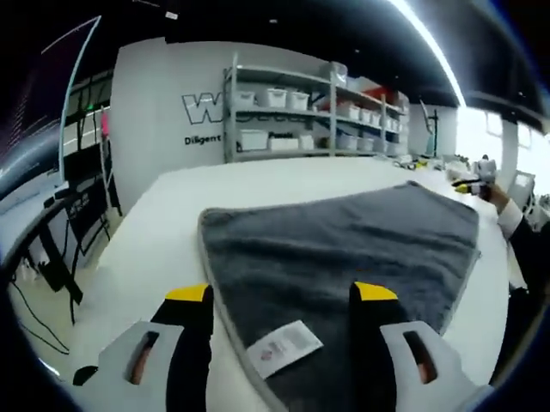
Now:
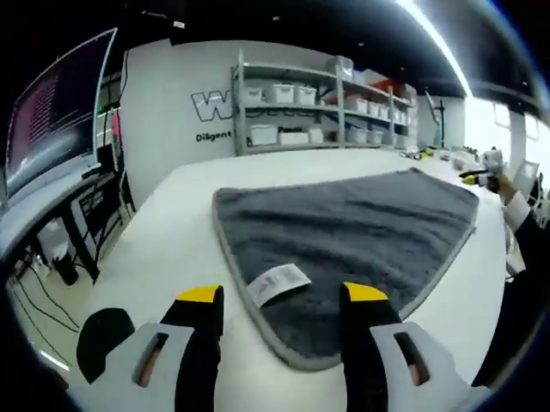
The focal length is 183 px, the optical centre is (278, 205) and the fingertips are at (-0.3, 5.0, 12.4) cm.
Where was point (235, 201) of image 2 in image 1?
[224, 224]
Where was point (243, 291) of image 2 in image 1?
[241, 353]
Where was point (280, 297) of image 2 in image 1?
[288, 367]
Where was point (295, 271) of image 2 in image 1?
[303, 333]
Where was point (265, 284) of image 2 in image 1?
[269, 351]
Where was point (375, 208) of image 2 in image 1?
[380, 234]
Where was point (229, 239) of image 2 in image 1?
[219, 278]
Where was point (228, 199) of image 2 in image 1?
[216, 221]
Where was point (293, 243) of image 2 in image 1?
[295, 286]
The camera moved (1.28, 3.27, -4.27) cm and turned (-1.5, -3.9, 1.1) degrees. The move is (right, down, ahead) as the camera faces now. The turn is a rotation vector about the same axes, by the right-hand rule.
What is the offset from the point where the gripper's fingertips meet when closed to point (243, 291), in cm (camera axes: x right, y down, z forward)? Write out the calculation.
In image 1: (241, 353)
Lens distortion: too large to triangulate
Estimated depth ≈ 14.6 cm
Right of the camera ≈ -3.1 cm
Down from the camera ≈ 7.6 cm
Offset = (right, down, depth) − fingertips = (-3.1, 7.6, 14.6) − (-0.3, 5.0, 12.4) = (-2.8, 2.6, 2.2) cm
Between the fingers? no
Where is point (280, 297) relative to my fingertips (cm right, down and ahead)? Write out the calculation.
In image 1: (288, 367)
Lens distortion: too large to triangulate
Estimated depth ≈ 13.8 cm
Right of the camera ≈ 0.2 cm
Down from the camera ≈ 7.7 cm
Offset = (right, down, depth) − fingertips = (0.2, 7.7, 13.8) − (-0.3, 5.0, 12.4) = (0.5, 2.7, 1.4) cm
Between the fingers? no
